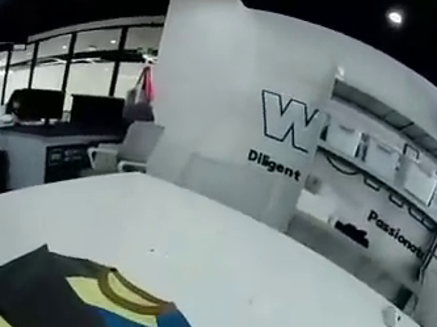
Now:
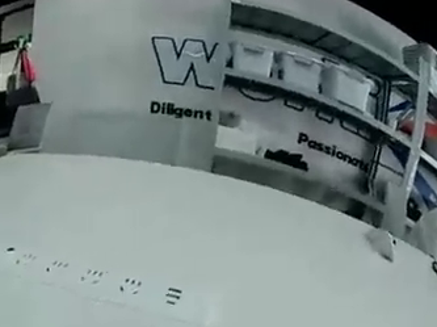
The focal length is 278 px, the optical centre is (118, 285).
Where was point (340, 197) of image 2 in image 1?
[390, 280]
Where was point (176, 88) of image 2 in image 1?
[274, 143]
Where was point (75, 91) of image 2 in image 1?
[186, 120]
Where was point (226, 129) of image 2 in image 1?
[308, 193]
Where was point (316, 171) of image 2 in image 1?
[375, 250]
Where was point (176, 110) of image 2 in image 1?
[270, 163]
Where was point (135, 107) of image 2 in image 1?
[236, 151]
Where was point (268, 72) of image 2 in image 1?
[354, 151]
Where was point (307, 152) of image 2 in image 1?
[373, 231]
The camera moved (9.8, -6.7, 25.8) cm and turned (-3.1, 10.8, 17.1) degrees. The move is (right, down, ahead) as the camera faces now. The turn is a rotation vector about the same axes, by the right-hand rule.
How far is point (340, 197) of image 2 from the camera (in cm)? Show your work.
Same point in image 1: (390, 280)
Lens distortion: too large to triangulate
Depth ~ 173.2 cm
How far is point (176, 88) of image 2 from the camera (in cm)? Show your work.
Same point in image 1: (274, 143)
Lens distortion: too large to triangulate
Depth ~ 185.9 cm
